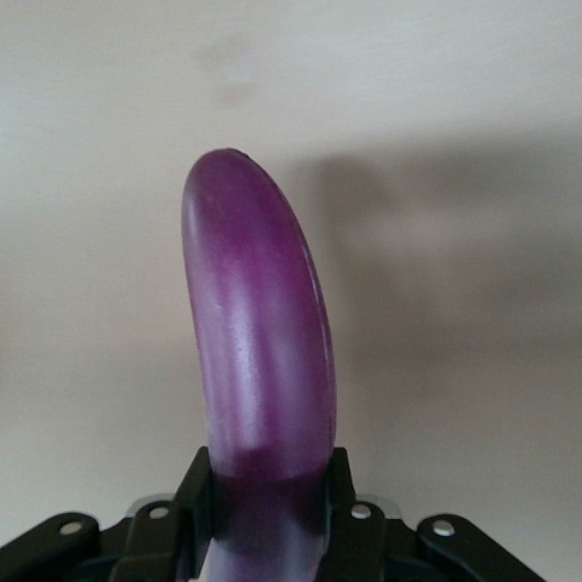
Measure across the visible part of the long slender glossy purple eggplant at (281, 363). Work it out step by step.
Actual size ~ 3.6 cm
Endpoints: (202, 370), (331, 359)
Size in pixels = sqrt((331 - 202)**2 + (370 - 359)**2) = 129 px
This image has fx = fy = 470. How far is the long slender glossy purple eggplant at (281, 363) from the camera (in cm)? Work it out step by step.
Depth = focal length * actual size / size in pixels = 470 * 3.6 / 129 = 13.1 cm
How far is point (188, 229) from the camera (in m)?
0.128
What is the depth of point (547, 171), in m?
0.197
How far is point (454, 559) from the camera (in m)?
0.097
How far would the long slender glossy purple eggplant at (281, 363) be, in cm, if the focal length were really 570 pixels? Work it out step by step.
Depth = focal length * actual size / size in pixels = 570 * 3.6 / 129 = 15.9 cm
